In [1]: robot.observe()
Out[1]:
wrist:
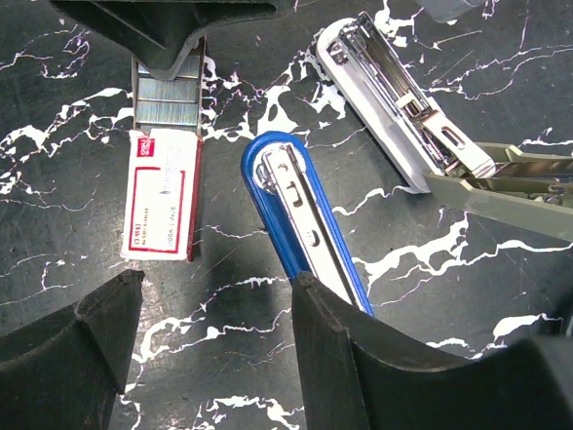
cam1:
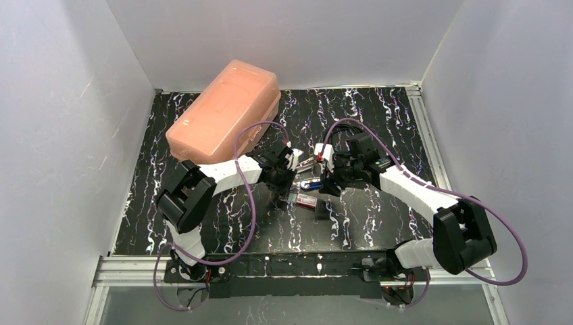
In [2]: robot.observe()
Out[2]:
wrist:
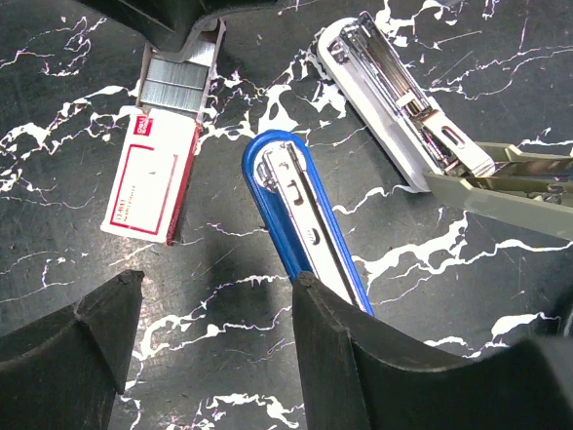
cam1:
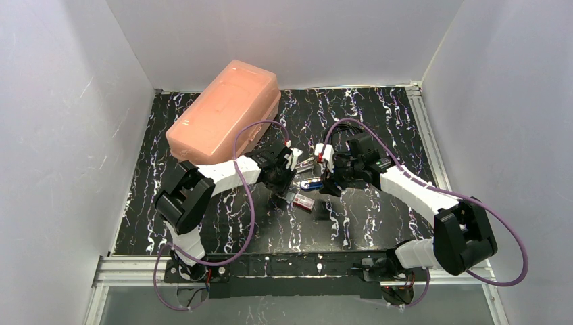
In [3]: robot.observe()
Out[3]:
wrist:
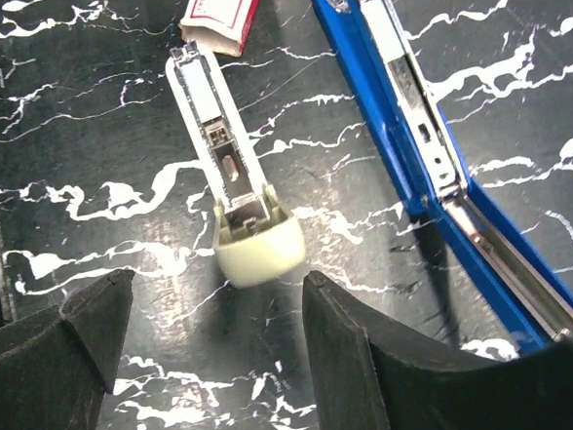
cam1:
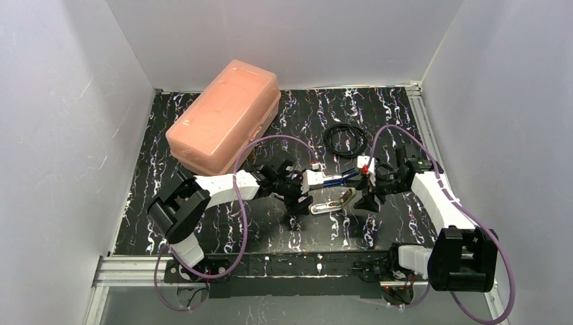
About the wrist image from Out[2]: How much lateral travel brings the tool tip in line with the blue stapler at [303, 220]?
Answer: right 4.2 cm
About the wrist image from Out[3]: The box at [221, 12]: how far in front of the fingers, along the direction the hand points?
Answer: 15.5 cm
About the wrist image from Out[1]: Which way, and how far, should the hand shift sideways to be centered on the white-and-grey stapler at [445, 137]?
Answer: right 10.6 cm
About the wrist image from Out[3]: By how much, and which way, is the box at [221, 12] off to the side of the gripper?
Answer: right 0.2 cm
